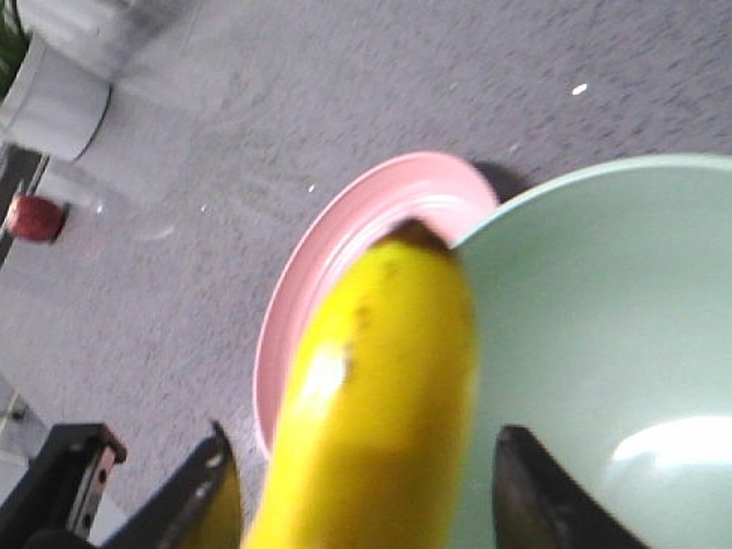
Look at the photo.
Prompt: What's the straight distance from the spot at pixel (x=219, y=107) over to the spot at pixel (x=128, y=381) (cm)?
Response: 29.4 centimeters

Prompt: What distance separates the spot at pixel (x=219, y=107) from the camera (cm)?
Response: 75.8 centimeters

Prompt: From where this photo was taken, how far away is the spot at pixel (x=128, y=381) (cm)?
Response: 66.0 centimeters

